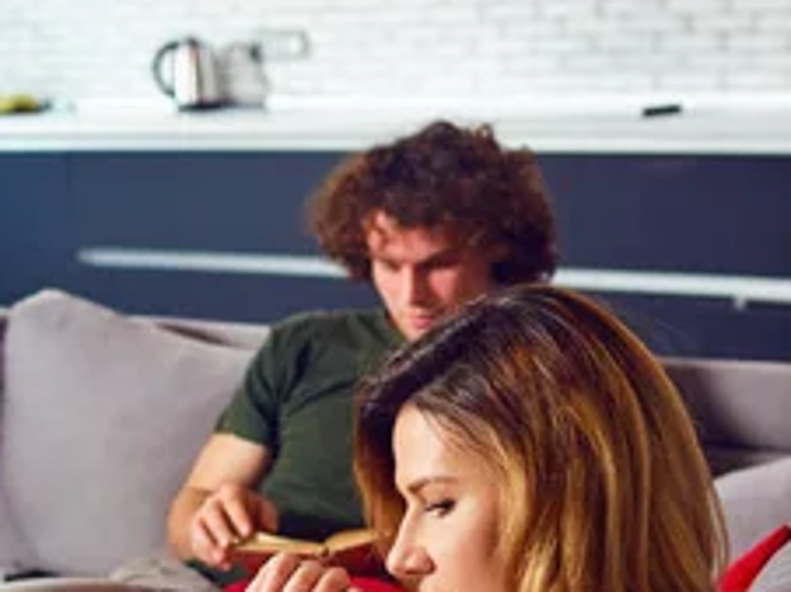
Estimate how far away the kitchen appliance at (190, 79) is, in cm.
679.3
